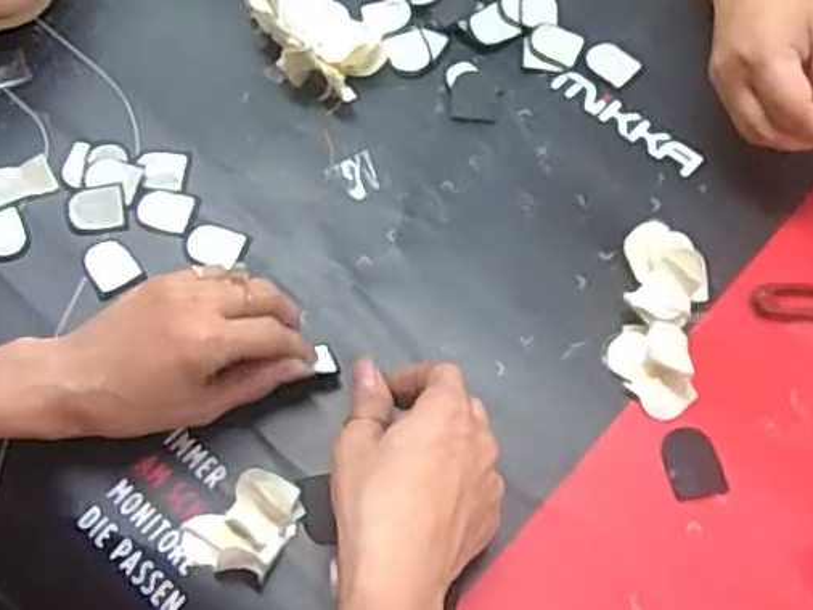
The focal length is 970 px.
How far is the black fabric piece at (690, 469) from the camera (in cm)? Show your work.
Edge pixels: (678, 427), (702, 498)
Real size ≈ 3.8 cm
Apparent size = √((702 − 678)² + (498 − 427)²) = 75 px
Distance from the camera = focal length × real size ÷ apparent size = 970 × 3.8 ÷ 75 = 49.1 cm
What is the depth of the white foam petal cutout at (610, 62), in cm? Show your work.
Edge pixels: (589, 48), (632, 78)
Real size ≈ 3.3 cm
Apparent size = √((632 − 589)² + (78 − 48)²) = 52 px
Distance from the camera = focal length × real size ÷ apparent size = 970 × 3.3 ÷ 52 = 61.6 cm
